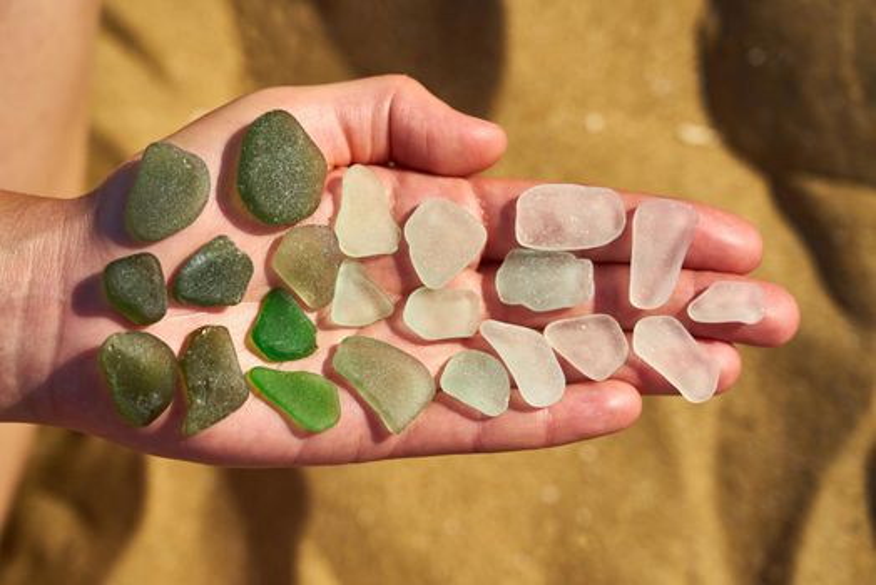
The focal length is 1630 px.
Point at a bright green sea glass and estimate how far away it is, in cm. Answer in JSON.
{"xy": [298, 396], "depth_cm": 39.5}
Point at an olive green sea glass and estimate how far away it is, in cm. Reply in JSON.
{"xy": [280, 169], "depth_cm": 40.1}
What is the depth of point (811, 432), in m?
0.48
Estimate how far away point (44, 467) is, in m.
0.49
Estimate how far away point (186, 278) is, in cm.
39.6
